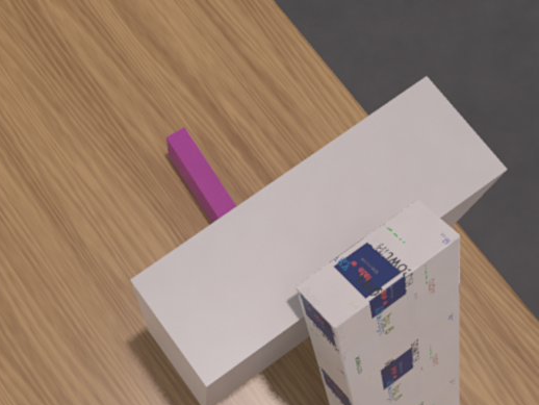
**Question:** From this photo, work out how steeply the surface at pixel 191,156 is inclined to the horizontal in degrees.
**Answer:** 0°.

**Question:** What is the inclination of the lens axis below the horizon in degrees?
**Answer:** 71°.

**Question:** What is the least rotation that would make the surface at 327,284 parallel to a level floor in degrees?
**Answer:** 24°.

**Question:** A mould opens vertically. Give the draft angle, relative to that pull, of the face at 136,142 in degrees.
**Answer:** 90°.

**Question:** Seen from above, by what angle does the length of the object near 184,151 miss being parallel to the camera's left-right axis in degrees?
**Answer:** 57°.

